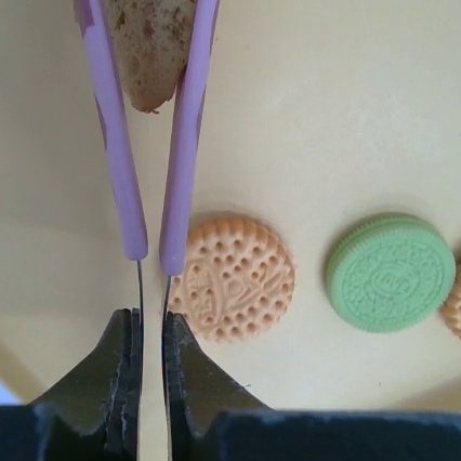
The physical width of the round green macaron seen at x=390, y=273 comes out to 0.045 meters.
